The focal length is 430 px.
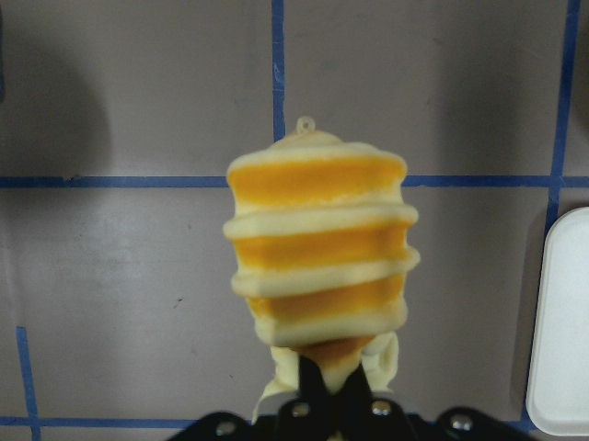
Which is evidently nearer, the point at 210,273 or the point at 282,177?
the point at 282,177

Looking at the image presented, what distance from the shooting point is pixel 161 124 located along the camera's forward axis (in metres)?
0.361

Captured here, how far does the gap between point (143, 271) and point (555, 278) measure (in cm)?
37.4

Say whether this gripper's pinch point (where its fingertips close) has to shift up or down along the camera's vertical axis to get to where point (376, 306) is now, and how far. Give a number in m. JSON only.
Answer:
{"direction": "up", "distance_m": 0.033}

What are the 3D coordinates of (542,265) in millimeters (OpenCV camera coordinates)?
(217, 43, 380)

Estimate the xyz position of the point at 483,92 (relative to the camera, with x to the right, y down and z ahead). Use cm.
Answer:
(15.3, -10.4, 35.3)

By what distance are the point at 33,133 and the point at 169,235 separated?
5.66 inches

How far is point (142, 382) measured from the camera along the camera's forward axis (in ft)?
1.345

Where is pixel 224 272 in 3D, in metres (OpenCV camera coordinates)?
(-0.069, 0.050, 0.387)

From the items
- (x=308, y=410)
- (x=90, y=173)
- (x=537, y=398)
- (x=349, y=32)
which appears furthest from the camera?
(x=537, y=398)

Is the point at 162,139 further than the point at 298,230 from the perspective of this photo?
Yes

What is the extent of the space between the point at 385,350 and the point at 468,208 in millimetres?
262

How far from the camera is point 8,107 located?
0.359 m

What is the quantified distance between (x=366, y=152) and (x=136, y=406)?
397 millimetres

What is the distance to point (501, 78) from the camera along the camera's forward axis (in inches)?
13.81

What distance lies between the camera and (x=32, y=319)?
0.398 metres

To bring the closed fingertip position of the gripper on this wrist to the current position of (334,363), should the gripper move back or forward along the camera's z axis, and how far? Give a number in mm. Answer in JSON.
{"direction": "back", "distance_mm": 29}

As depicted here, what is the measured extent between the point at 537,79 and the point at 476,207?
11.6 centimetres

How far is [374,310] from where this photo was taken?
0.420ft

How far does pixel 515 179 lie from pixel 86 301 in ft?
1.314

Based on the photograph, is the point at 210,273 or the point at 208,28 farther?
the point at 210,273

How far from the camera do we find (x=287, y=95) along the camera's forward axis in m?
0.355

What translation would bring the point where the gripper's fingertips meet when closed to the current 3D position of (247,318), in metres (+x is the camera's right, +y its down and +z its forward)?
(-0.060, 0.034, 0.236)

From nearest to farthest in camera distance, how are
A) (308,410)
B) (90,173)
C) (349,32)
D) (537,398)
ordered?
(308,410)
(349,32)
(90,173)
(537,398)

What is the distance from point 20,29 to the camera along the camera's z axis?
347 mm

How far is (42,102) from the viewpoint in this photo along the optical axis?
359 mm

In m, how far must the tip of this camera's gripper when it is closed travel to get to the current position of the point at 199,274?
0.250
